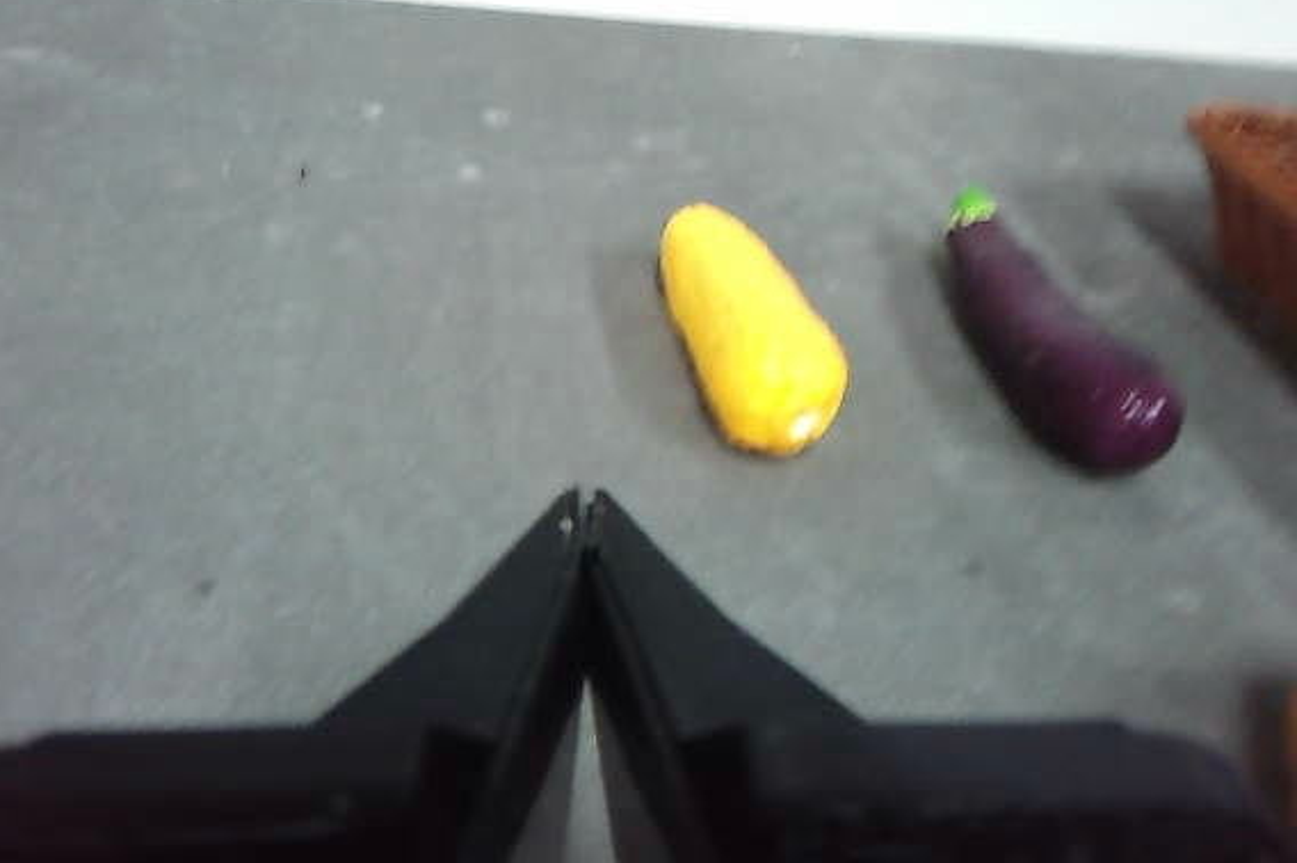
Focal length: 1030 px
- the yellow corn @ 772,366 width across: 4.5 cm
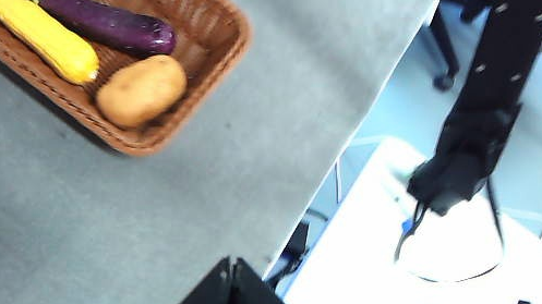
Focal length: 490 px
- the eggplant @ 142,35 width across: 3.8 cm
